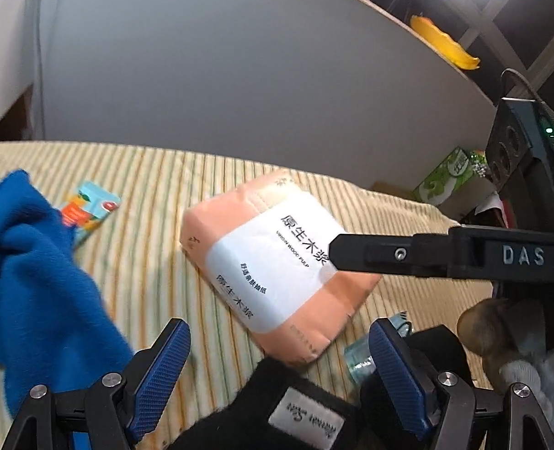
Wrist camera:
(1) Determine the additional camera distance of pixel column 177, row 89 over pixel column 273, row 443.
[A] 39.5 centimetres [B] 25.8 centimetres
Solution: A
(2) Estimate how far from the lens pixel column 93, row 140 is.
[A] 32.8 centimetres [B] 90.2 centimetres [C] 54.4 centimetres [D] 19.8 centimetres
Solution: C
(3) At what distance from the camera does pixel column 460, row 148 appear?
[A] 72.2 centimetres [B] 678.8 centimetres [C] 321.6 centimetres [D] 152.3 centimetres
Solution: A
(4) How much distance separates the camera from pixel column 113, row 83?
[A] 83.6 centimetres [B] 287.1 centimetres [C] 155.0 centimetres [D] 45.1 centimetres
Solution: D
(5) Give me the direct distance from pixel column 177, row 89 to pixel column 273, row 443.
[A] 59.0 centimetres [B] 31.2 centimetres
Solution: A
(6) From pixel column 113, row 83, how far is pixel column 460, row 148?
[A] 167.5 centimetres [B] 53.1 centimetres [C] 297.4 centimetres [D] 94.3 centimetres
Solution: D
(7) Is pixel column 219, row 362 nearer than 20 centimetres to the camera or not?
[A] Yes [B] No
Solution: A
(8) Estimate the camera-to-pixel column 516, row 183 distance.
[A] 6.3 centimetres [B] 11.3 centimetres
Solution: B
